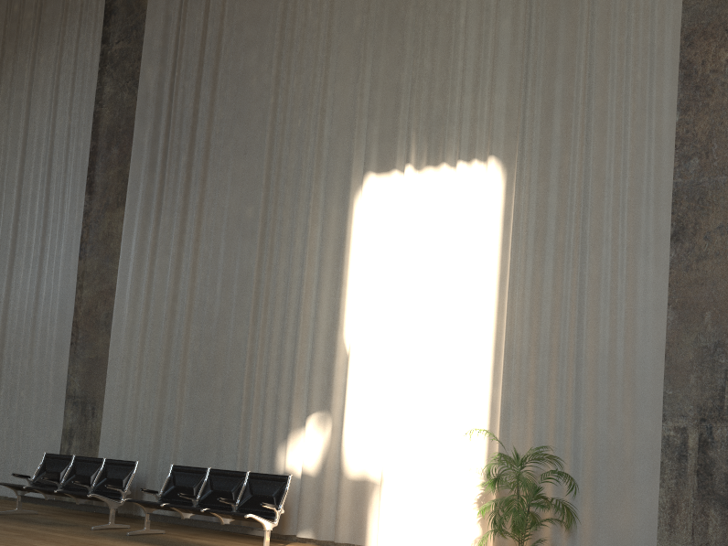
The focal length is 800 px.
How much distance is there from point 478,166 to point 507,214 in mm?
674

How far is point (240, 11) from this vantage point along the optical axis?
38.3ft

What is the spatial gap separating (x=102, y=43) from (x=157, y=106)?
204cm

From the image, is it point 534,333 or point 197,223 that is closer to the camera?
point 534,333

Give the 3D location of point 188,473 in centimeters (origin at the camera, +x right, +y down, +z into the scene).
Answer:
(-207, 235, 935)

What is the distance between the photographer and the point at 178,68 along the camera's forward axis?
1209cm

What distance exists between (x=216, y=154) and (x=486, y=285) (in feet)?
15.1

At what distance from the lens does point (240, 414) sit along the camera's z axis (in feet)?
33.4

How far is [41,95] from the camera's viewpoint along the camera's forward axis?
13.8 metres

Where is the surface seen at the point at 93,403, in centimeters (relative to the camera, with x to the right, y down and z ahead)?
(-397, 192, 1187)

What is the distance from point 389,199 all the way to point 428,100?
1.21 meters

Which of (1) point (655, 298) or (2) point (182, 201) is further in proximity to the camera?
(2) point (182, 201)

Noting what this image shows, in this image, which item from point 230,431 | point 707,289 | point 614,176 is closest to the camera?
point 707,289

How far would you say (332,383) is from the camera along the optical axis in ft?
30.9

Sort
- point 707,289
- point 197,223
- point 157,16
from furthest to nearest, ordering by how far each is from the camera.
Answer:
1. point 157,16
2. point 197,223
3. point 707,289

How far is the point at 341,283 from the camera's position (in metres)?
9.68

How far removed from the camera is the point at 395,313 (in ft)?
29.9

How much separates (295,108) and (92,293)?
4.33 meters

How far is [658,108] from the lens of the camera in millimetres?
8149

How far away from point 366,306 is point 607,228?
289 cm

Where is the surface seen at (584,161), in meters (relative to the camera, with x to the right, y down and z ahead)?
(2.25, -1.12, 8.38)

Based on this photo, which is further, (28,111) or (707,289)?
(28,111)

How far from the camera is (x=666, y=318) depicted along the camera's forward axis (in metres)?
7.58
